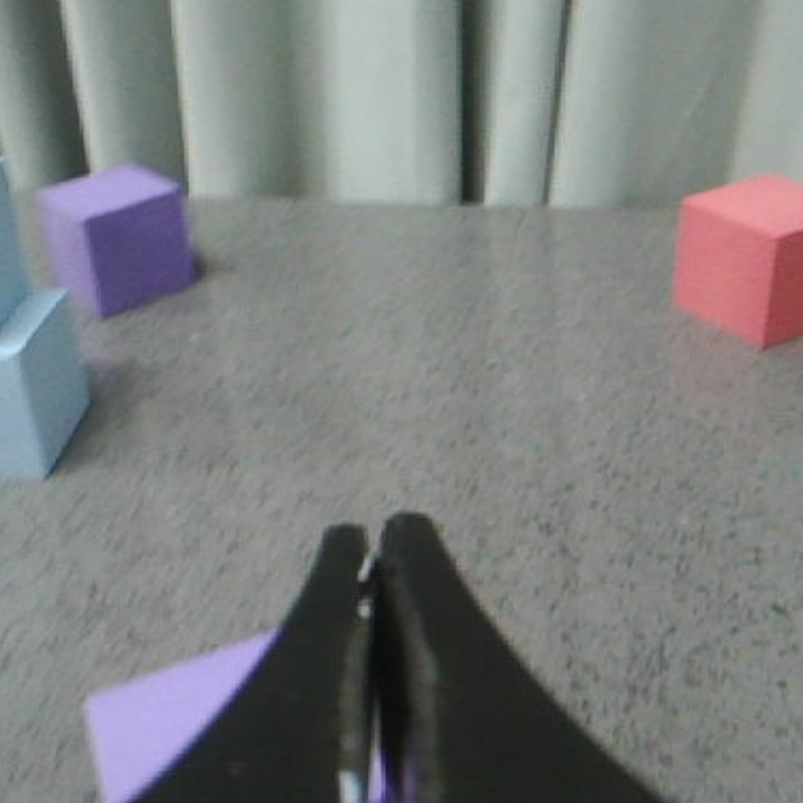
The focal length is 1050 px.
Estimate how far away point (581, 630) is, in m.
0.357
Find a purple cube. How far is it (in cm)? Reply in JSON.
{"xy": [116, 234], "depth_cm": 57.3}
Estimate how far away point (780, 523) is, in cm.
40.1
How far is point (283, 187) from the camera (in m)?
0.763
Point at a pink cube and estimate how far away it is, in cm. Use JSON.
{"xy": [769, 245], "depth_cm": 49.3}
